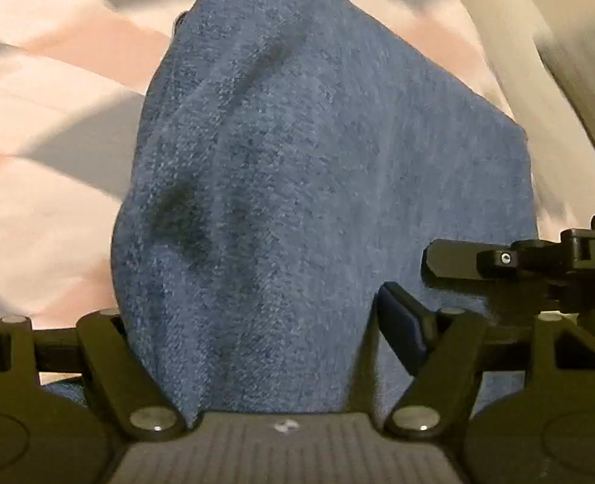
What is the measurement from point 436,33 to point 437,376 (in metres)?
0.671

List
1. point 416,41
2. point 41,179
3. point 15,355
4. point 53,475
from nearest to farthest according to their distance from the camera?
point 53,475
point 15,355
point 41,179
point 416,41

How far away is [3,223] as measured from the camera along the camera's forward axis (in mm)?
300

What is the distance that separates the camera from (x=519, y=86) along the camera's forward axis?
0.883m

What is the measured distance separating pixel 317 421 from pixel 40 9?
50.0cm

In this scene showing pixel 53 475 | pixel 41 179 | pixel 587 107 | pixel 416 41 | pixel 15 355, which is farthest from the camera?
pixel 587 107

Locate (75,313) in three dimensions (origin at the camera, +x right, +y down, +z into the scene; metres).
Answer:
(-0.170, 0.060, 0.315)

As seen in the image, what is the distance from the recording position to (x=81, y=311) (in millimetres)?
319

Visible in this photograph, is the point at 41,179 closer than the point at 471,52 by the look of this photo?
Yes

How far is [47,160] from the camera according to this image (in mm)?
340

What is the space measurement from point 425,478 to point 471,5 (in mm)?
1134

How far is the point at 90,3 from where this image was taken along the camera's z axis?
420 mm

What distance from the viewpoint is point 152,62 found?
0.444 metres

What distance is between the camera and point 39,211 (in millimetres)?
323

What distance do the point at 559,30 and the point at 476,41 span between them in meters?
0.409

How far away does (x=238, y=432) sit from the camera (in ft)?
0.206

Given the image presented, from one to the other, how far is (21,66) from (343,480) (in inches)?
17.72

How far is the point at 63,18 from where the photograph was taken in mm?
395

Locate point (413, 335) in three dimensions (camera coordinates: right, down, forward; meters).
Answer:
(0.029, 0.024, 0.109)

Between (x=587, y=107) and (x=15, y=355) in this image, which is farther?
(x=587, y=107)

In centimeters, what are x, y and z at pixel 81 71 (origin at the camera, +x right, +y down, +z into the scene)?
(-21.5, -16.4, 38.6)

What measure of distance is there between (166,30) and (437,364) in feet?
1.694

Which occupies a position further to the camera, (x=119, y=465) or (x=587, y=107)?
(x=587, y=107)
